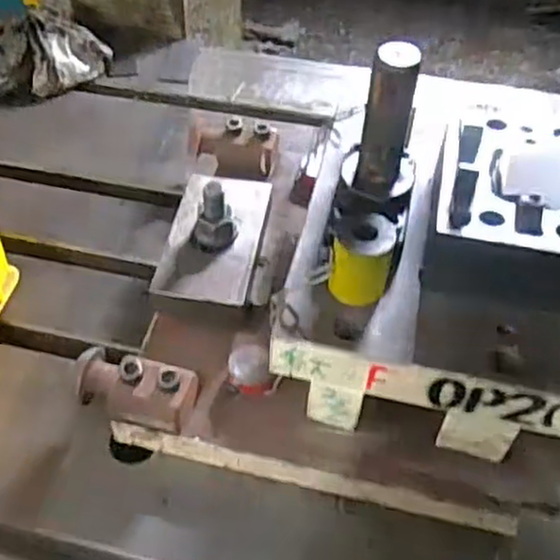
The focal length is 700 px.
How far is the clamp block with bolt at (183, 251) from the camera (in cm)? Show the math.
Opposite edges: (224, 179), (197, 303)
Actual size: about 11.1 cm
Size in the image = sqrt((224 - 197)^2 + (303 - 179)^2) = 127 px
Distance from the camera = focal length * actual size / size in the image = 700 * 11.1 / 127 = 61.2 cm
